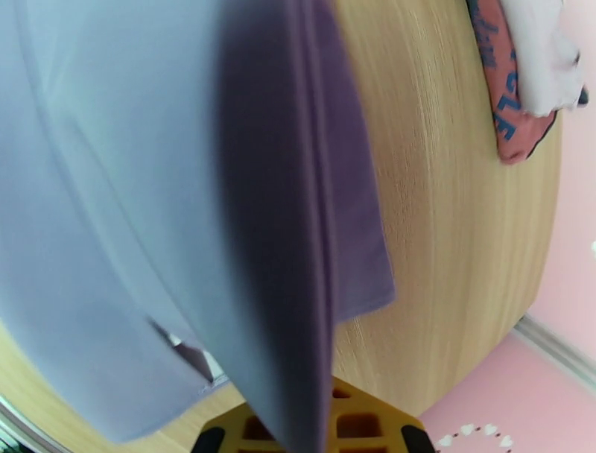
**From the camera's point of view, which is nearer: the spot at pixel (210, 428) or the spot at pixel (100, 166)?**
The spot at pixel (210, 428) sits closer.

**How far does the camera sit from the spot at pixel (373, 404), in inches?**
That's 3 inches.

**I need to know which of the spot at pixel (366, 114) and the spot at pixel (388, 366) is farther from the camera.**
The spot at pixel (388, 366), by depth.

**Say how far the spot at pixel (311, 197) is from the spot at pixel (100, 166). Measure in inches.**
4 inches

**dist the spot at pixel (210, 428) to the spot at pixel (366, 114), in inches?**
About 7 inches, straight-line.

**Tell me the distance between the camera and the spot at pixel (311, 197). Measure in inches.**
Its depth is about 7 inches.

